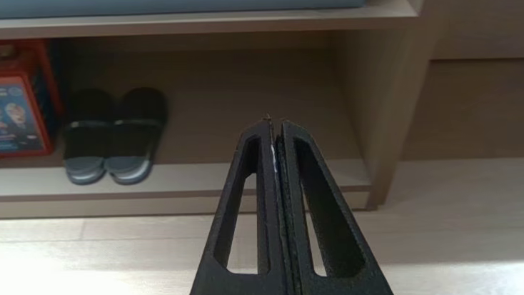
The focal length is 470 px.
1. Is the slipper thinner than 2.9 inches across?
no
2. what sideways direction should the slipper move in to be centred in the image horizontally?
right
